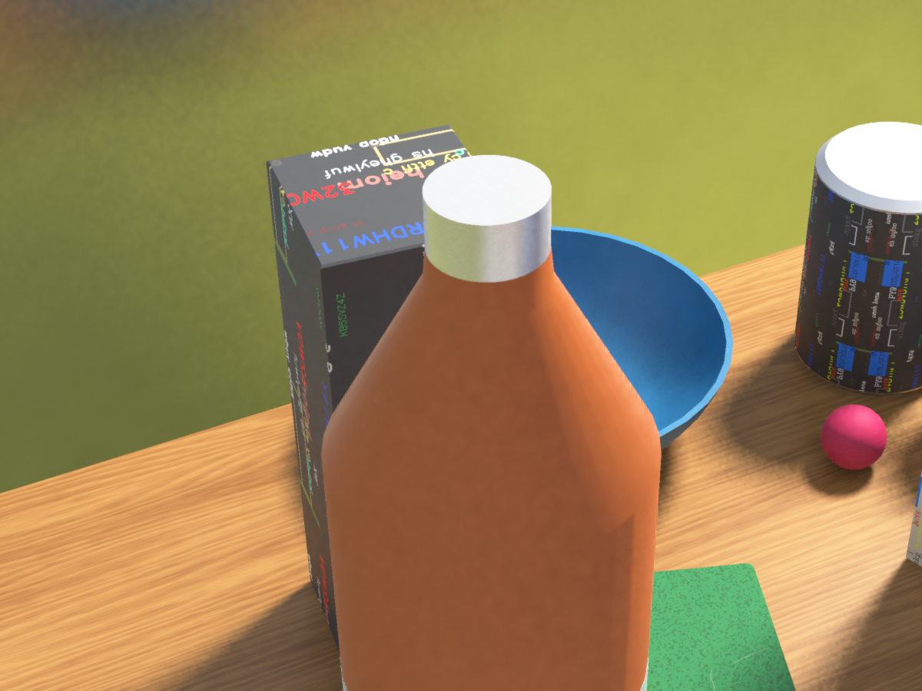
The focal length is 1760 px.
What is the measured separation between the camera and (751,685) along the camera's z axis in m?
0.646

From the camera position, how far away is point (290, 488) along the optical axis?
2.588 ft

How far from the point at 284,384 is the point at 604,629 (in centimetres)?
67.5

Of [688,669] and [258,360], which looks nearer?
[688,669]

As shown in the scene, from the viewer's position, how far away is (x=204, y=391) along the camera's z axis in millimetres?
1083

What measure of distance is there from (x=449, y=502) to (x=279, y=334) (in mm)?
673

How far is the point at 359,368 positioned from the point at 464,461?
0.589 ft

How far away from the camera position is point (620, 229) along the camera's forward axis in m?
1.160

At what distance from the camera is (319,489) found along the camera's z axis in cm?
66.6

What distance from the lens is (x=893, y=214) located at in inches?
30.09

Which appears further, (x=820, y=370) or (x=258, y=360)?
(x=258, y=360)

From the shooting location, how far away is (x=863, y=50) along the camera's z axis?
116.5 centimetres

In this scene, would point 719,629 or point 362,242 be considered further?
point 719,629

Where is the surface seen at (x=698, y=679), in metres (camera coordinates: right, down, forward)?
(0.088, 0.123, 0.649)

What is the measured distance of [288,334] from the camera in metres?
0.653

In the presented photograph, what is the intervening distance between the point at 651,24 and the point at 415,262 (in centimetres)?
54.4

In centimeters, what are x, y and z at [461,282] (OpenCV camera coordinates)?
(0.0, -1.5, 40.8)
